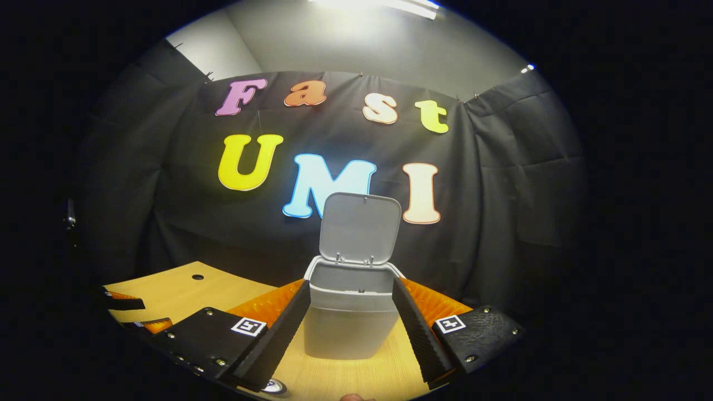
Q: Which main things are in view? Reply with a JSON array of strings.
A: ["grey bin with open lid", "colourful letters", "black cloth", "wooden table", "gripper fingers", "square black-and-white markers", "ceiling light"]
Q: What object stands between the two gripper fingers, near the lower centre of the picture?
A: A grey bin with an open lid.
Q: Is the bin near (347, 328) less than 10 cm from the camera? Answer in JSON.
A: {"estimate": false}
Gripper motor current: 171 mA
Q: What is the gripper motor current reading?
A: 171 mA
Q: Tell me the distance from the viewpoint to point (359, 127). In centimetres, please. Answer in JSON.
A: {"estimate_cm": 73.9}
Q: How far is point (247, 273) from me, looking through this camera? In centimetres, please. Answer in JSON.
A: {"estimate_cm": 60.4}
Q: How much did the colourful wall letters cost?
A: Can't tell from the photo.
